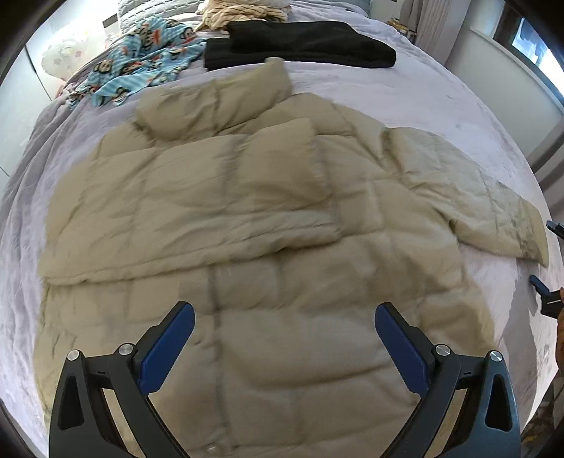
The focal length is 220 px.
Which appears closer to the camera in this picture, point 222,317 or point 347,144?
point 222,317

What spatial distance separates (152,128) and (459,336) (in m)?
0.44

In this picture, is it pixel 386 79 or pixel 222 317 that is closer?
pixel 222 317

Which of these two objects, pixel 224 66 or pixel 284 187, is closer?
pixel 284 187

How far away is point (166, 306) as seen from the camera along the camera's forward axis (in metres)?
0.16

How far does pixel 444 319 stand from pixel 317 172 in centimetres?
19.0

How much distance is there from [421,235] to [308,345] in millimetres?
144

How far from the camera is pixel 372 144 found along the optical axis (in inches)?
8.89

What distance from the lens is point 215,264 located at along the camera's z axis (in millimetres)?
176

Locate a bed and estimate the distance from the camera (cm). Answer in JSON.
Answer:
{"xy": [405, 92], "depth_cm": 34.8}

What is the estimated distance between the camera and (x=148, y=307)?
0.16m

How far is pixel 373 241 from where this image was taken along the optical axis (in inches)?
7.13

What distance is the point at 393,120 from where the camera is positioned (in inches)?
11.51

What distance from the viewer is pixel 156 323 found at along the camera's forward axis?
15.3cm

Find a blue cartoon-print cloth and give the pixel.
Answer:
(140, 67)

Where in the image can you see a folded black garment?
[302,44]

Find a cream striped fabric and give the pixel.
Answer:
(243, 12)

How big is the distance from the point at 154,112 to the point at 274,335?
1.008 feet

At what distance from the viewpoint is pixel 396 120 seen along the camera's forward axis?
293mm

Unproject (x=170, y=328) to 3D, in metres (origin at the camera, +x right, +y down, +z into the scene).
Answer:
(-0.049, 0.039, 0.080)

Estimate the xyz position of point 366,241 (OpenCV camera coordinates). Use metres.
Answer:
(0.073, 0.002, 0.181)

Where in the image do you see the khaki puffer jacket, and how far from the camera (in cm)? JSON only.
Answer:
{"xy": [229, 211], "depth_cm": 19.2}
